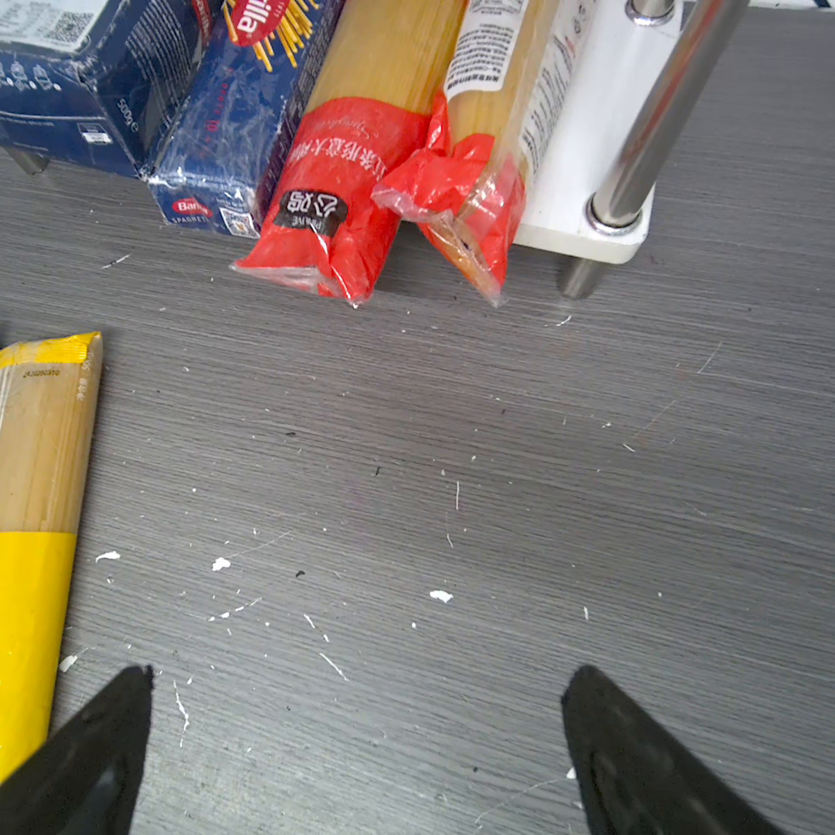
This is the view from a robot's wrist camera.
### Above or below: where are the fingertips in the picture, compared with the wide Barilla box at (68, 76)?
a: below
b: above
a

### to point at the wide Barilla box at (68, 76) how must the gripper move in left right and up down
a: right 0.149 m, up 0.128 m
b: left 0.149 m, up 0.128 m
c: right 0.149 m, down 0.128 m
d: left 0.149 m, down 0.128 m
b

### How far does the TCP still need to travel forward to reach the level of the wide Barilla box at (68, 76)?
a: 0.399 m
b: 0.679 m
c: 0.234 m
c

